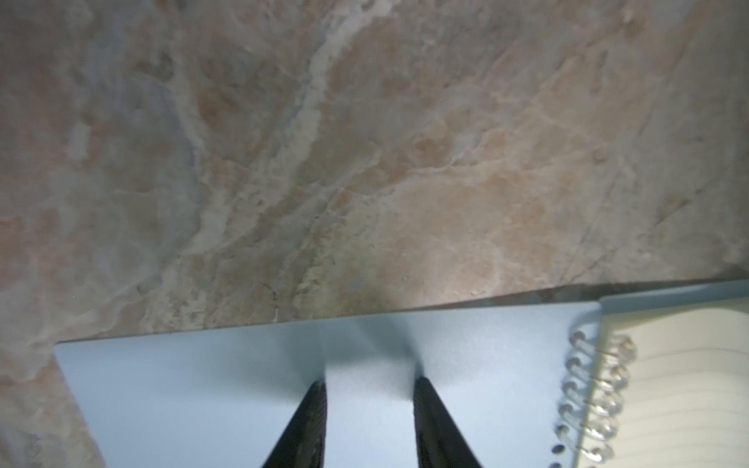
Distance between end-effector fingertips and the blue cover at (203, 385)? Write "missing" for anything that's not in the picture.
0.060 meters
